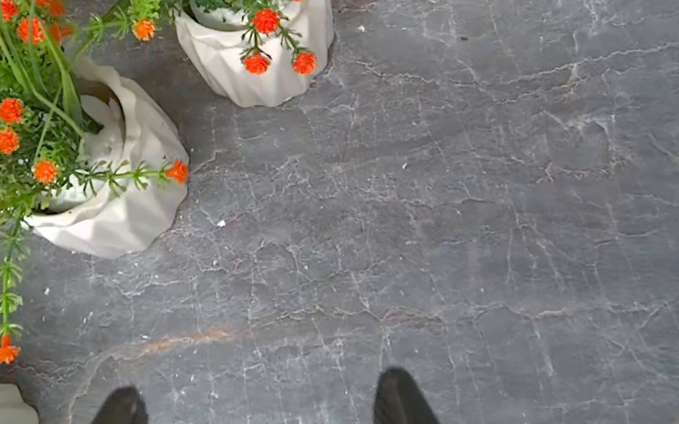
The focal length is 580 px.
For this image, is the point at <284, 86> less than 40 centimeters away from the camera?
Yes.
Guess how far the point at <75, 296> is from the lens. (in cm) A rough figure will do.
Roughly 33 centimeters.
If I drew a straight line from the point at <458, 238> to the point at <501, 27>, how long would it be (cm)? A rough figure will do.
Roughly 12 centimeters.
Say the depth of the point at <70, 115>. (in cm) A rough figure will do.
Roughly 21 centimeters.
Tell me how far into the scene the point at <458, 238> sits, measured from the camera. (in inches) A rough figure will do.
Roughly 13 inches.
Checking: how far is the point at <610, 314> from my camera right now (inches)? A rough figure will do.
Roughly 13 inches.
